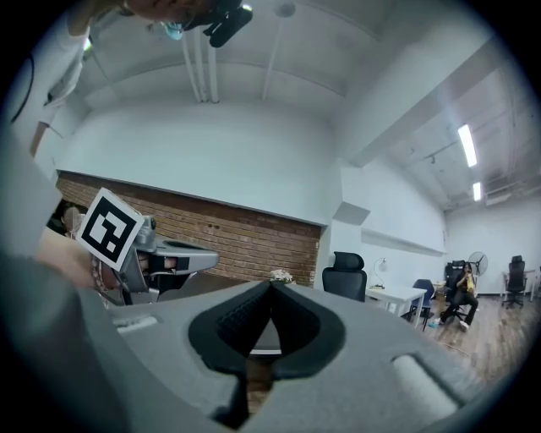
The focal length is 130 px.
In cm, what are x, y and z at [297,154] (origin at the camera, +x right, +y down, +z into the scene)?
(29.8, -71.8, 137.5)

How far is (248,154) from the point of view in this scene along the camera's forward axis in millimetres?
1243

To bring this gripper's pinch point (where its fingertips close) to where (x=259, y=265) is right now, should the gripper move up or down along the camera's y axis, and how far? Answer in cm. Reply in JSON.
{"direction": "down", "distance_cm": 42.1}

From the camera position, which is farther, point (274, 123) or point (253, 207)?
point (274, 123)

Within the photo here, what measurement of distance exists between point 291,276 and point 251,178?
0.968 metres

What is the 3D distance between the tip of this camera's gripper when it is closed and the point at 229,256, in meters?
1.145

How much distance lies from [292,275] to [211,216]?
0.986 metres

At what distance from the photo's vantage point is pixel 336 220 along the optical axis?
1234 mm

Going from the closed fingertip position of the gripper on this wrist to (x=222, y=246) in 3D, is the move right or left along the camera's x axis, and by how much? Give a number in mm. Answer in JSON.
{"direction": "left", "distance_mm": 449}

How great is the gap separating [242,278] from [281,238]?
54.6 cm

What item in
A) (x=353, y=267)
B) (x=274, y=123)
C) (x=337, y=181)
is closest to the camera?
(x=353, y=267)

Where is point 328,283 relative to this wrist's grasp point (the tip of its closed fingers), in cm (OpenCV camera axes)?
(47.3, 49.7, 81.7)

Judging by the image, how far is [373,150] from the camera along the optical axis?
3.261ft

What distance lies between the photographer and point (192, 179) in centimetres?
106.8

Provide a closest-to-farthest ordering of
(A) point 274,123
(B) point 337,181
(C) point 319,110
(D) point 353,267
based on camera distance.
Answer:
(D) point 353,267 → (B) point 337,181 → (A) point 274,123 → (C) point 319,110

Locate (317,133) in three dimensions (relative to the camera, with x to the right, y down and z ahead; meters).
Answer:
(0.645, -1.167, 1.548)

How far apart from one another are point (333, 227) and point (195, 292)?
1271 millimetres

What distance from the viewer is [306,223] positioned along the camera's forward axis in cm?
136.9

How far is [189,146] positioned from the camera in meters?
1.126

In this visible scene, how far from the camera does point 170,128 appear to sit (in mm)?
1115

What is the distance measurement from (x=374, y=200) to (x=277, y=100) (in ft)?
6.593

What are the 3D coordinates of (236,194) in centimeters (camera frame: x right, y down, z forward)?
(-31.8, -19.6, 112.9)

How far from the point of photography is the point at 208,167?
44.34 inches

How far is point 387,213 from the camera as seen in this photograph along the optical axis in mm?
1508

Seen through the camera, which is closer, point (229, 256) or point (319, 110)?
point (229, 256)

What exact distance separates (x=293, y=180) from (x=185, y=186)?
41.81 inches

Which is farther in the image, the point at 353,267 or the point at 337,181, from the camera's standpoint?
the point at 337,181
